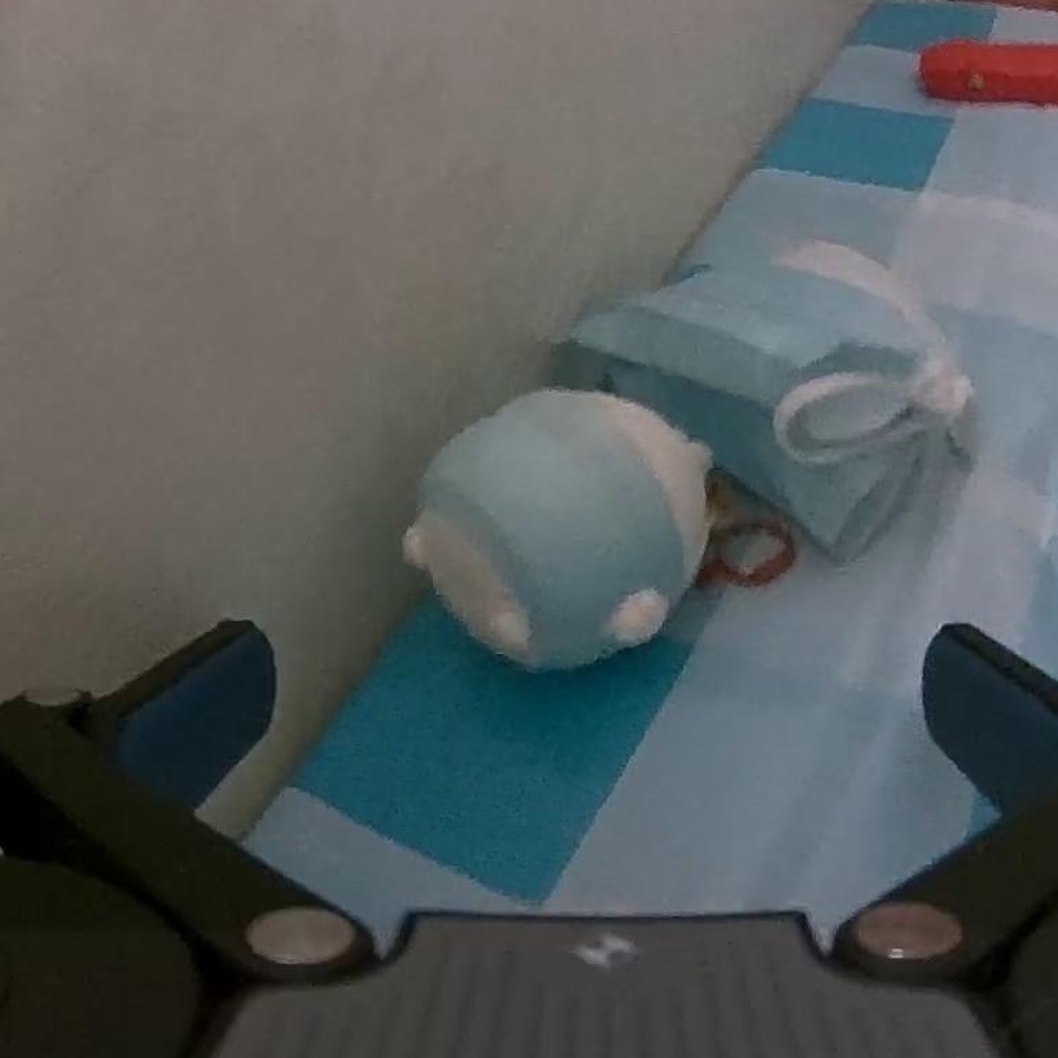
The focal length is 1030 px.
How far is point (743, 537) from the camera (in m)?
0.202
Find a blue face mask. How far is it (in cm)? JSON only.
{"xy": [804, 367], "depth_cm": 17.4}
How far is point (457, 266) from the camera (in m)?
0.195
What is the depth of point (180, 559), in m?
0.145
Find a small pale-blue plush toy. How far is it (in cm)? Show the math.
Pixel: (558, 530)
Edges: (479, 641), (642, 407)
Span in the image = sqrt((642 - 479)**2 + (641 - 407)**2) = 285 px
Real span ~ 4.8 cm
Depth = focal length * real span / span in the image = 1030 * 4.8 / 285 = 17.3 cm
